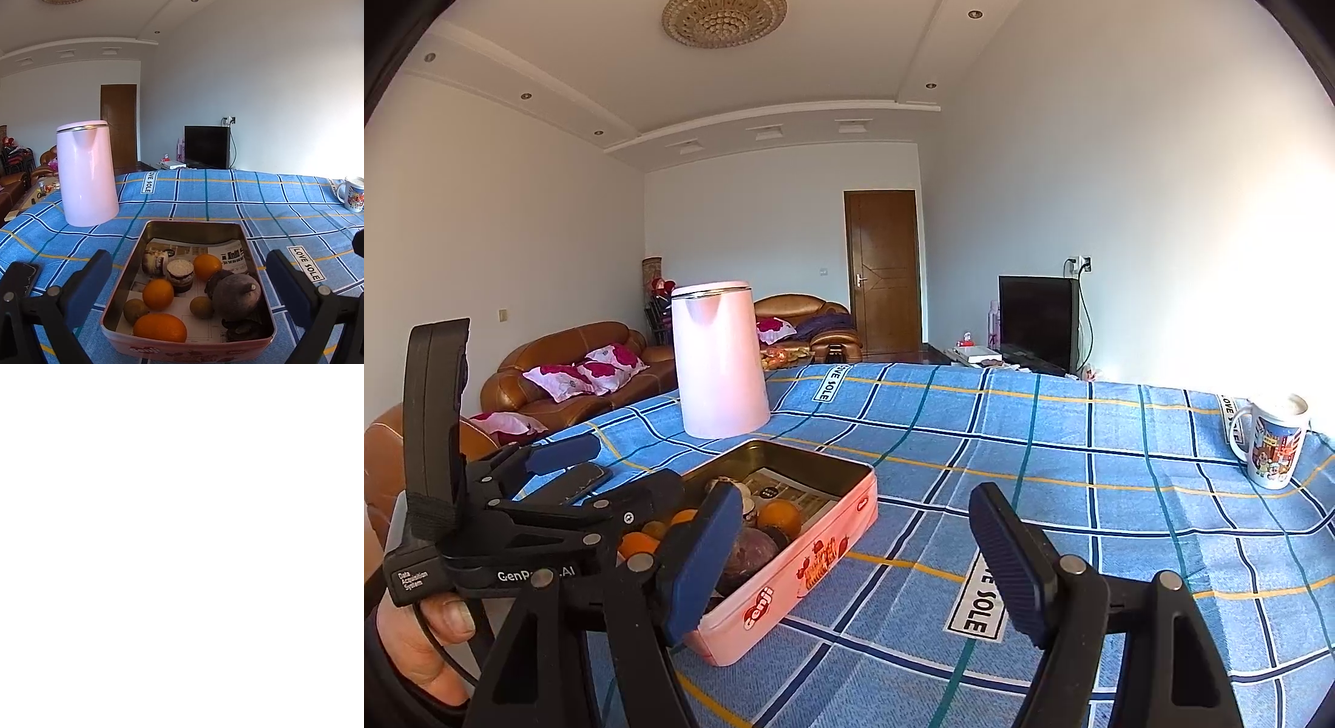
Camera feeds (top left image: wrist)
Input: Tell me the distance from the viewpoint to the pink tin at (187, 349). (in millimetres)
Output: 96 mm
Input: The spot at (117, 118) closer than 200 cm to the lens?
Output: no
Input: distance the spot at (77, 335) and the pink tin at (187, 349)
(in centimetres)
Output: 12.5 cm
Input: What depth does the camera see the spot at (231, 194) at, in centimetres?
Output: 47.6 cm
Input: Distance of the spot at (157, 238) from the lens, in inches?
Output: 11.8 in
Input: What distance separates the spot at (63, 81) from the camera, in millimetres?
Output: 3046 mm
